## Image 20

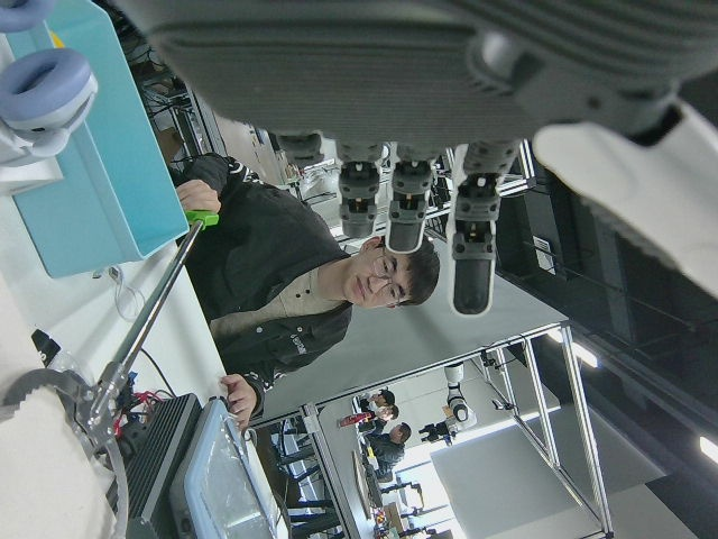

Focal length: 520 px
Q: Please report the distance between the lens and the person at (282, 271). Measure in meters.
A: 1.411
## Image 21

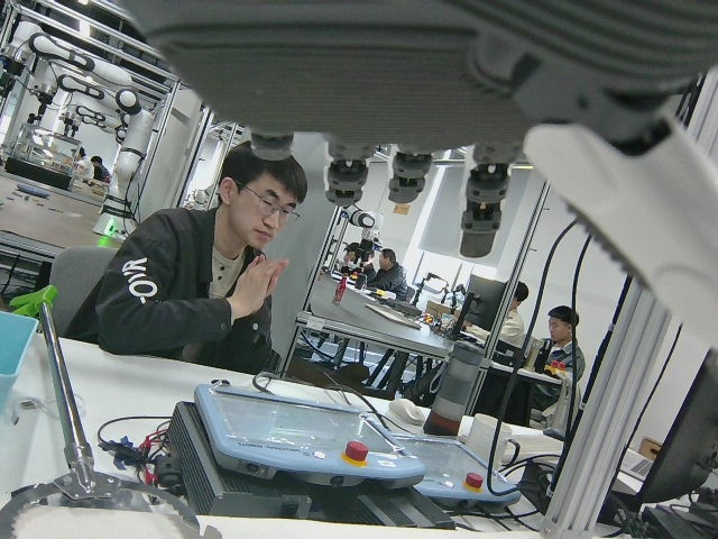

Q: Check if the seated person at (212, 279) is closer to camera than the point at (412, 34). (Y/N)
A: N
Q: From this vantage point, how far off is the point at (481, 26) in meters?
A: 0.071
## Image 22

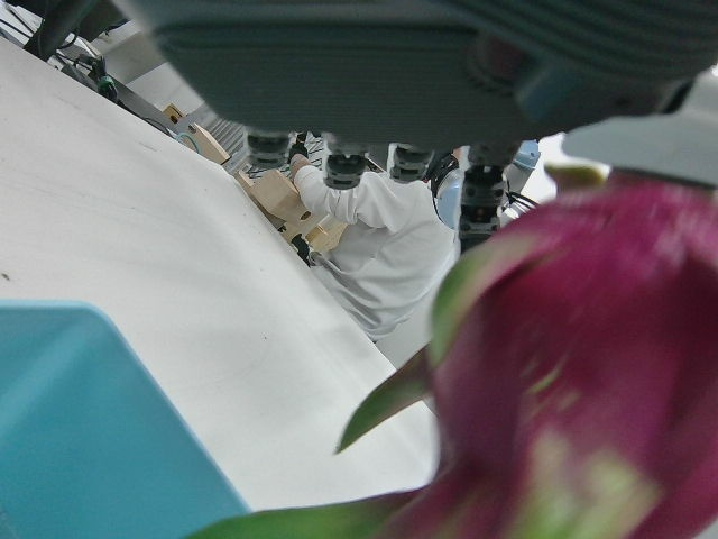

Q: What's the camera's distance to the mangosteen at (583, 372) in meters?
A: 0.096
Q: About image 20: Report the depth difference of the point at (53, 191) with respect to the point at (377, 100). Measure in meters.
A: 0.506
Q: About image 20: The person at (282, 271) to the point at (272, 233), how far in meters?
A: 0.110
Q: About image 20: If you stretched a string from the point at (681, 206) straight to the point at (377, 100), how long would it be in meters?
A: 0.050
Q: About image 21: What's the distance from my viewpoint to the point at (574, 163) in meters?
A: 0.082
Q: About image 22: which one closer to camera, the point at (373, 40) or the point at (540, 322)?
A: point at (373, 40)
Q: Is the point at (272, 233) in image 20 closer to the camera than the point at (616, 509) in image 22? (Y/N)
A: N
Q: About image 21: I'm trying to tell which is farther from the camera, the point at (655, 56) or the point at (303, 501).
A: point at (303, 501)
